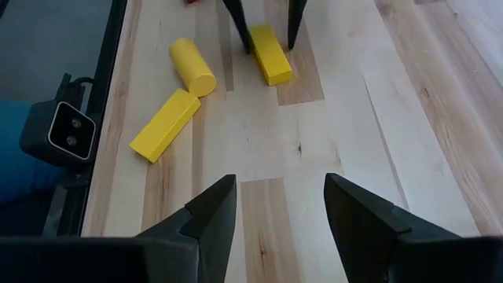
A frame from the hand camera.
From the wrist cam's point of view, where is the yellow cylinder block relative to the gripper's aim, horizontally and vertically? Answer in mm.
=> 70 millimetres to the left / 33 millimetres up
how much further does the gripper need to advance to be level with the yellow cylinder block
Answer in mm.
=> approx. 160 millimetres
